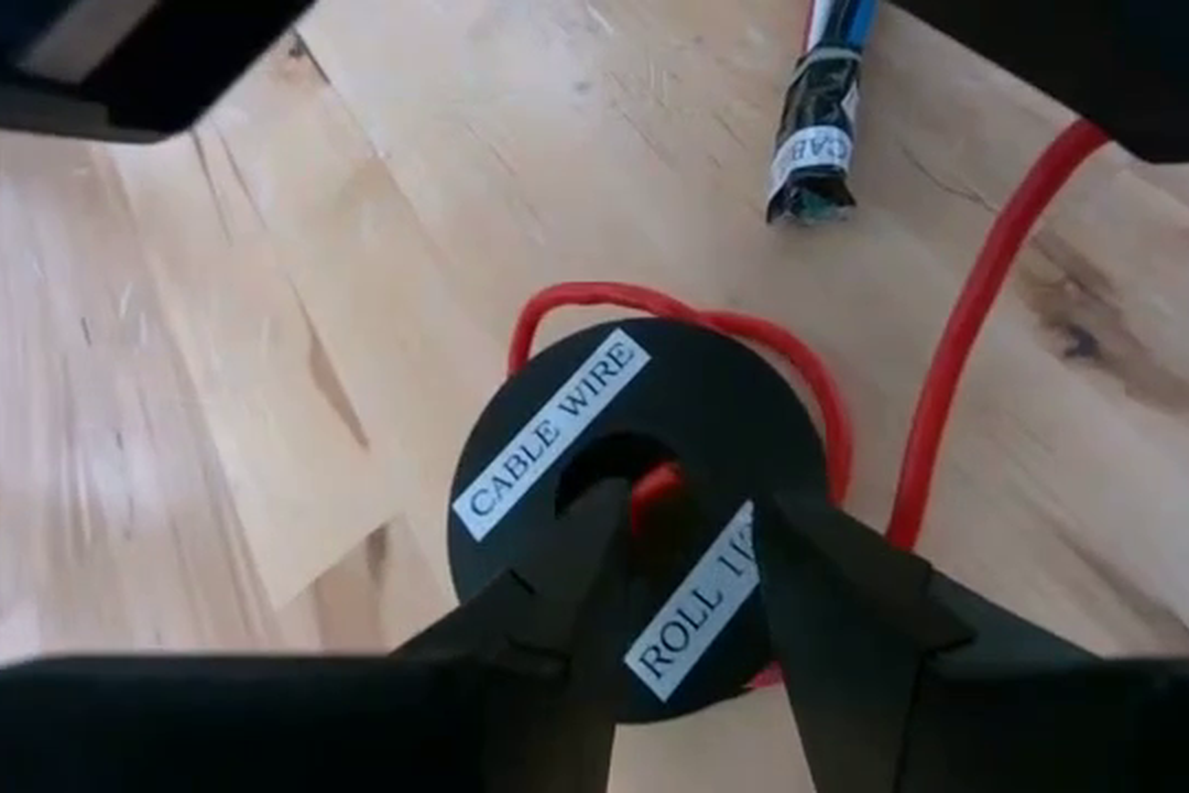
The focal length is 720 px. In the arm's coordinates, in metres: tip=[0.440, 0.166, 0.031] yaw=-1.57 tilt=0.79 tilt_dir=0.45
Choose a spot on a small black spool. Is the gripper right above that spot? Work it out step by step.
Small black spool: pixel (707, 410)
Going straight down, the gripper lands at: (712, 520)
Gap right in the picture ≈ -0.001 m
Gap up in the picture ≈ 0.019 m
Picture right, in the arm's axes = (cos(yaw), sin(yaw)) = (cos(-1.57), sin(-1.57)) = (0.001, -1.000)
Picture up, in the arm's axes = (-sin(yaw), cos(yaw)) = (1.000, 0.001)
Move = gap right * picture right + gap up * picture up = -0.001 * (0.001, -1.000) + 0.019 * (1.000, 0.001) = (0.019, 0.001) m
Goal = tip + move = (0.440, 0.166) + (0.019, 0.001) = (0.459, 0.167) m
Distance to move = sqrt(0.019^2 + 0.001^2) = 0.019 m
Lined up (within 0.02 m)? 0.019 < 0.02, so yes
